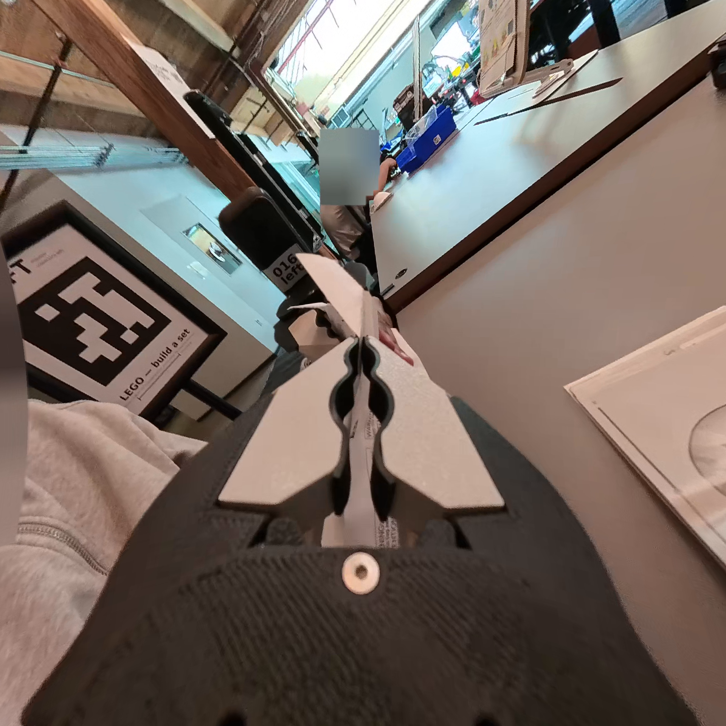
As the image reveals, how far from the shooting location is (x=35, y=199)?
3.136 m

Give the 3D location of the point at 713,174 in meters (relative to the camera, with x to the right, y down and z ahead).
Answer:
(0.376, -0.203, 0.327)

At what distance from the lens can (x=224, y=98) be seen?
4963 mm

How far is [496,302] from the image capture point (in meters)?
0.442

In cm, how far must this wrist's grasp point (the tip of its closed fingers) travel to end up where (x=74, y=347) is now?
54.6

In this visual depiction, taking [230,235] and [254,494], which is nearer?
[254,494]

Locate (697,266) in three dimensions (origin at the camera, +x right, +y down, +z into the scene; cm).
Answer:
(30.1, -8.7, 27.5)

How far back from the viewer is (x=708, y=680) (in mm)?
143

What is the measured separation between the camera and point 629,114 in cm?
49.0

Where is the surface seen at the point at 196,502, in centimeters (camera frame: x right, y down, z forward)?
(-3.5, 2.9, 6.4)

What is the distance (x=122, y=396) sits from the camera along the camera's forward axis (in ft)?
1.647

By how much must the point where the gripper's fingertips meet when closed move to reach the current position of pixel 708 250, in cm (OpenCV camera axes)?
(31.4, -8.7, 12.4)

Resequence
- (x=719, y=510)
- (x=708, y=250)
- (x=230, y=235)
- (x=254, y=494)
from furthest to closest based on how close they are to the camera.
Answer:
(x=708, y=250), (x=230, y=235), (x=719, y=510), (x=254, y=494)

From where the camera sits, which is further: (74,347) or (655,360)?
(74,347)

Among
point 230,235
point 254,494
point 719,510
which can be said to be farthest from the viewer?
point 230,235

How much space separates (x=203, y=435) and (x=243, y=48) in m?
5.721

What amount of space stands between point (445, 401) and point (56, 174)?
4.759 m

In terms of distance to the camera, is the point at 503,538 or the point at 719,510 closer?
the point at 503,538

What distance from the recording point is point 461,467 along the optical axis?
0.237ft

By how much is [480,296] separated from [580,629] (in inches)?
19.16

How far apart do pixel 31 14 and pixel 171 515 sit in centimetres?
459.9

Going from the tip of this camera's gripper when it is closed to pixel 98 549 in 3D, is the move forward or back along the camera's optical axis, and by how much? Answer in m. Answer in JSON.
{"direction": "forward", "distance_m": 0.088}

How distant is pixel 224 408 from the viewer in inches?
24.39

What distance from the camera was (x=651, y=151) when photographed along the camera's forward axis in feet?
1.385

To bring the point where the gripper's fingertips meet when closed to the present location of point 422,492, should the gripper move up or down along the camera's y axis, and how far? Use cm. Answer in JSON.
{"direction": "down", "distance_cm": 4.3}

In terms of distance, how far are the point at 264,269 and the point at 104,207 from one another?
4435mm

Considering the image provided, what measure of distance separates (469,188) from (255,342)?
386.0cm
